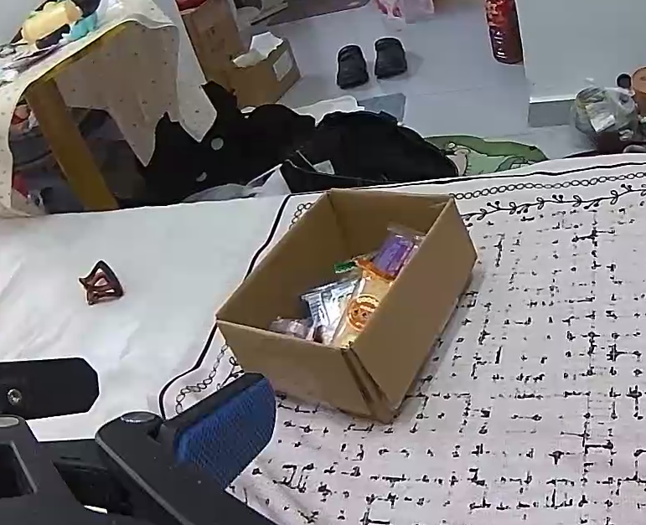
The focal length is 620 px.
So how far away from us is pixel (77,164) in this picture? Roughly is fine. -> Roughly 49 inches
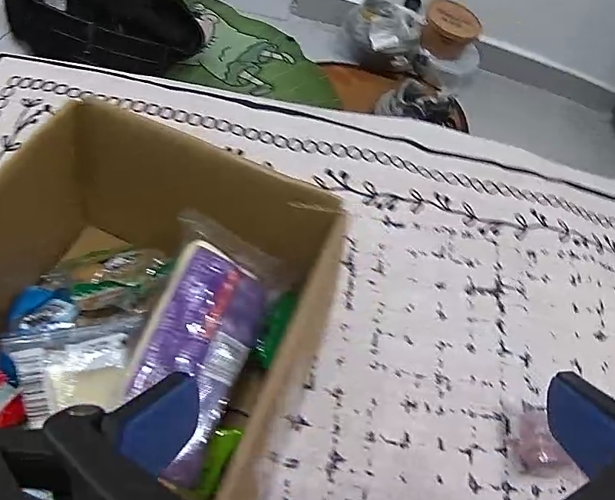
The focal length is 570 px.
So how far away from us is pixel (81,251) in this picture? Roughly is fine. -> Roughly 12 inches
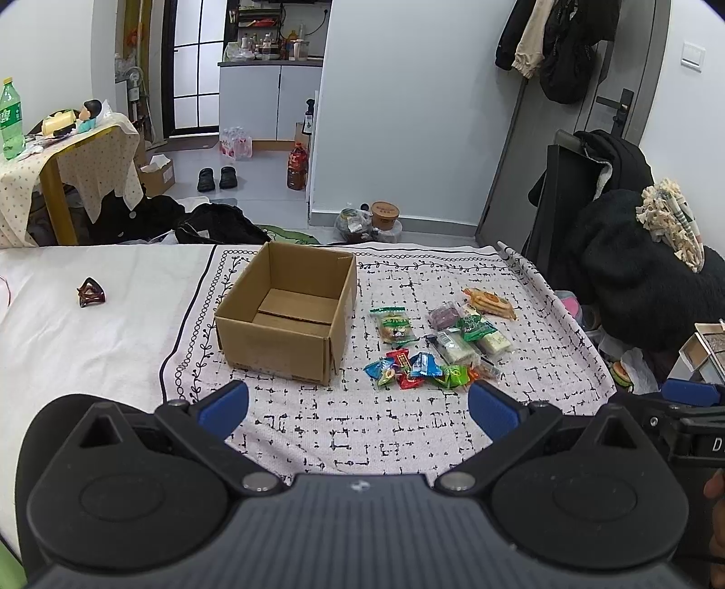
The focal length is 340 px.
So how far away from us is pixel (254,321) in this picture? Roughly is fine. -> Roughly 20 inches
